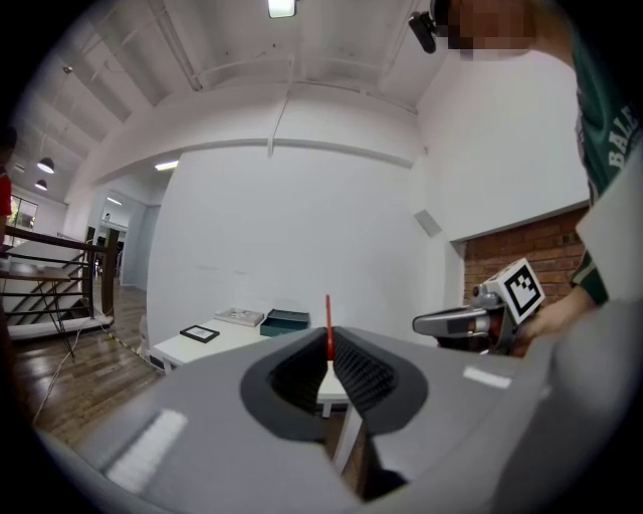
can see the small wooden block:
Nope.
lens-to-point (191, 181) distance:
99.2 centimeters.
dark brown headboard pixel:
Not visible.
distance camera to point (331, 283):
97.4 centimeters.
pixel of the box:
(286, 320)
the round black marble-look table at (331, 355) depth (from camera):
Not in view.
